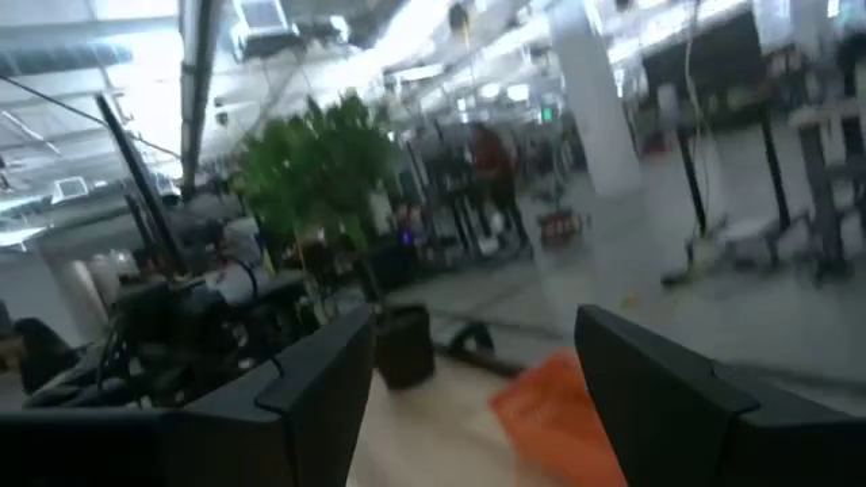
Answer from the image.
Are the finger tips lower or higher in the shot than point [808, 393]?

Higher.

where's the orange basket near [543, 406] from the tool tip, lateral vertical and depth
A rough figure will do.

Right by 101 millimetres, then down by 259 millimetres, then forward by 271 millimetres.

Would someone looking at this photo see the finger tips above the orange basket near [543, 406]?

Yes.

